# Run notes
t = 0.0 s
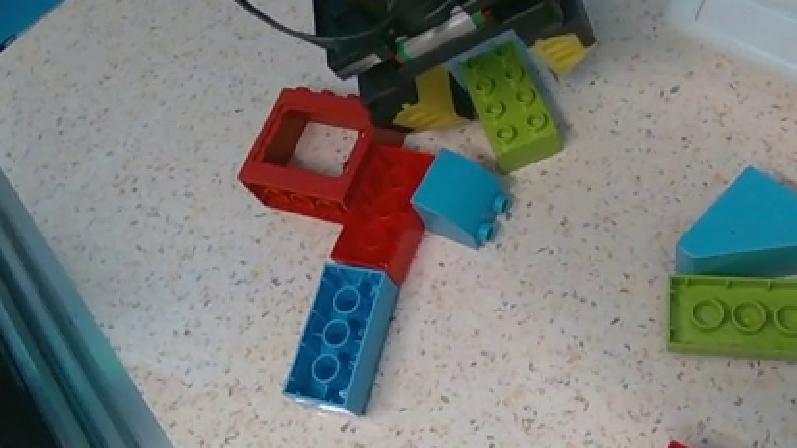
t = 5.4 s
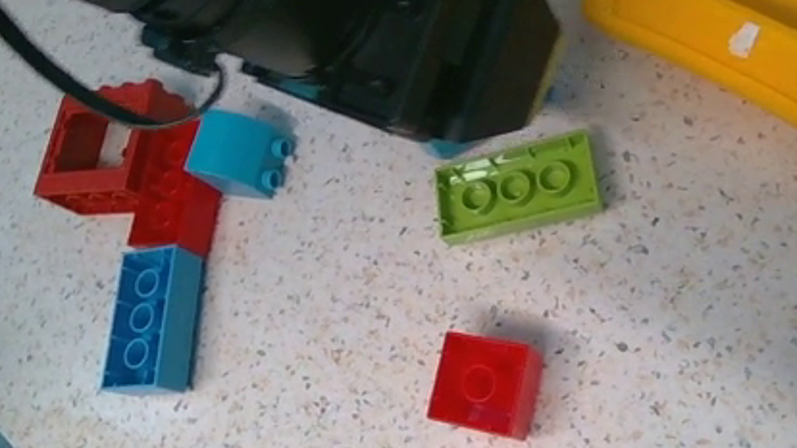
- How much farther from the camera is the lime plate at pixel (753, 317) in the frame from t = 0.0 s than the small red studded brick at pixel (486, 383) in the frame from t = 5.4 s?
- 46 mm
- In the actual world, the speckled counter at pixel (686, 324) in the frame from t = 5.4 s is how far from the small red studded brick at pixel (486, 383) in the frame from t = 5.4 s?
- 73 mm
